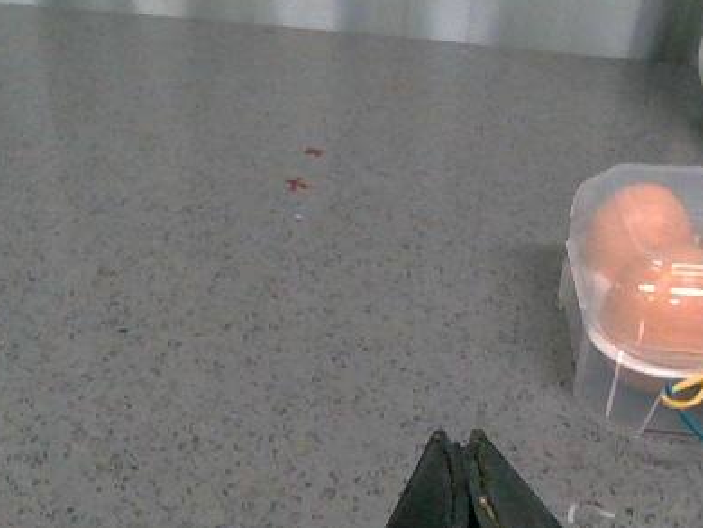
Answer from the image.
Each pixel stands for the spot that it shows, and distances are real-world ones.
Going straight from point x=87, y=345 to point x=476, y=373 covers 15 cm.
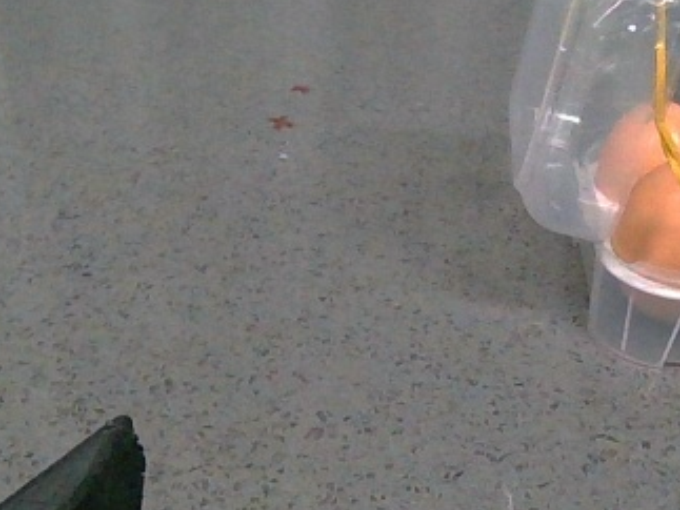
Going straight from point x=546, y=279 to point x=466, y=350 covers 6 cm.
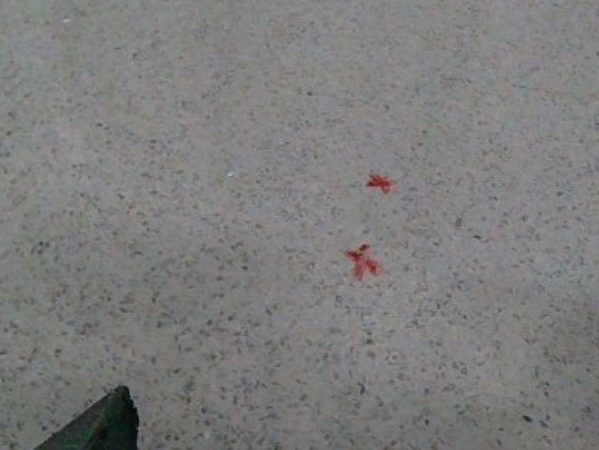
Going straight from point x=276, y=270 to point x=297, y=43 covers 17 cm.
